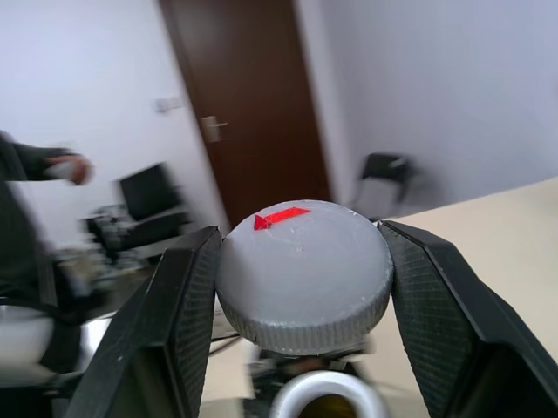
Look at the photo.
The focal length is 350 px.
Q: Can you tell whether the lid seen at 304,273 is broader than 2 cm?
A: Yes
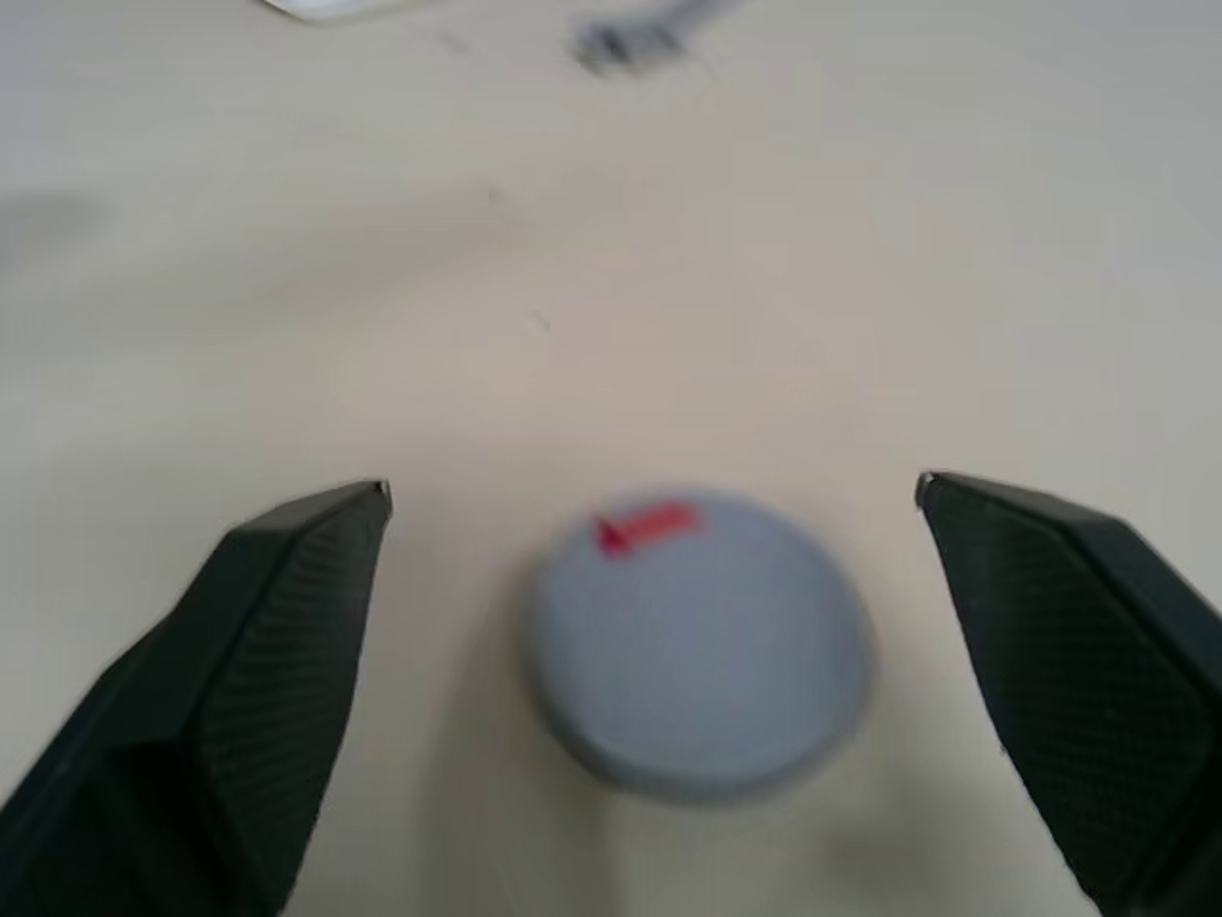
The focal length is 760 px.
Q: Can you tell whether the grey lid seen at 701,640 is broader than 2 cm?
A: Yes
